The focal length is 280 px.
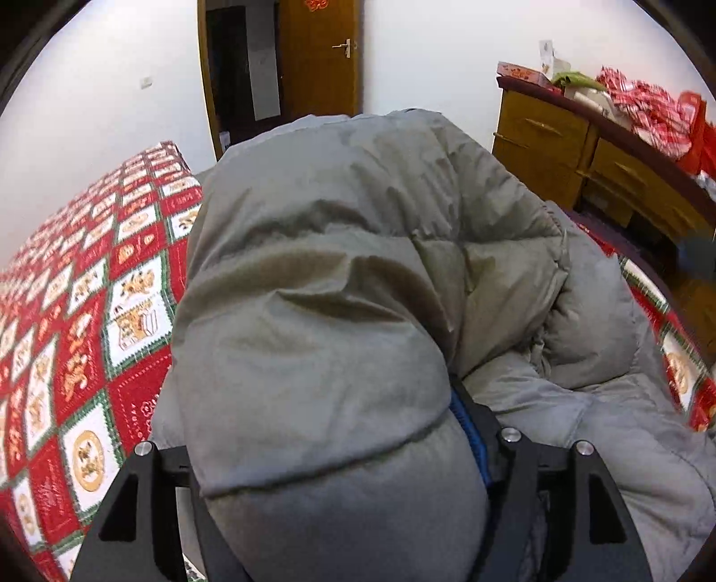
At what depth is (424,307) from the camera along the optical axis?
91 millimetres

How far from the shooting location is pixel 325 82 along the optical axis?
5.015ft

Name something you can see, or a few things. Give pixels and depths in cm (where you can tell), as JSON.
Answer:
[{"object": "open wooden door", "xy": [313, 57]}, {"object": "wooden dresser", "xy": [595, 169]}, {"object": "big grey puffer coat", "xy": [358, 277], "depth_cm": 7.7}]

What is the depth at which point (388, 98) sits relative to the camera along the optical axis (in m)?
1.38

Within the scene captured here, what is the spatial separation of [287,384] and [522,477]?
64 millimetres

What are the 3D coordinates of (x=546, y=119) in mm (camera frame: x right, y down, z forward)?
(519, -525, 505)

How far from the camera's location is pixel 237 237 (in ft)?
0.25

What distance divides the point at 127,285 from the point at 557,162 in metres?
0.97

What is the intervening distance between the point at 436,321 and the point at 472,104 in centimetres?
146.4

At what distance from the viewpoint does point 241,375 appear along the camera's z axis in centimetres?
6.3

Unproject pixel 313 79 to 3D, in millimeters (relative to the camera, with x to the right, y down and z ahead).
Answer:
(-369, -1751, 1576)

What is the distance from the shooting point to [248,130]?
2716mm

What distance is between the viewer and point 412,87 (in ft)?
3.95

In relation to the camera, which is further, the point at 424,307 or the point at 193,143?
the point at 193,143

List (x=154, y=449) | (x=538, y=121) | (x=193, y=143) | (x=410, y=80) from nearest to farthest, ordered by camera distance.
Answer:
(x=154, y=449) < (x=538, y=121) < (x=410, y=80) < (x=193, y=143)

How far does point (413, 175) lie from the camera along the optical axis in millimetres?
100

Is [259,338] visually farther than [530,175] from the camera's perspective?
No
